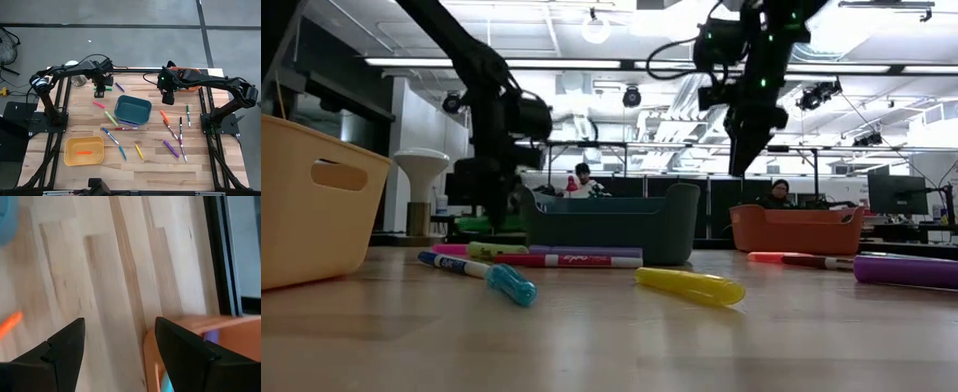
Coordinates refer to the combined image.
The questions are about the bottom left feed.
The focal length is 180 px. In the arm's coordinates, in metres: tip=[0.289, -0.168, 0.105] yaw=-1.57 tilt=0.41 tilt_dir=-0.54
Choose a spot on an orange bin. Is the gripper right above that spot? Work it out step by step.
Orange bin: pixel (241, 339)
Spot straight below the gripper: (94, 307)
Offset right in the picture ~ 0.189 m
Offset up in the picture ~ -0.042 m
Picture right, in the arm's axes = (cos(yaw), sin(yaw)) = (cos(-1.57), sin(-1.57)) = (0.001, -1.000)
Picture up, in the arm's axes = (-sin(yaw), cos(yaw)) = (1.000, 0.001)
Move = offset right * picture right + offset up * picture up = 0.189 * (0.001, -1.000) + (-0.042) * (1.000, 0.001) = (-0.042, -0.189) m
Goal = tip + move = (0.289, -0.168) + (-0.042, -0.189) = (0.247, -0.357) m
Distance to move = sqrt((-0.042)**2 + (-0.189)**2) = 0.194 m
Lined up (within 0.02 m)? 0.194 >= 0.02, so no
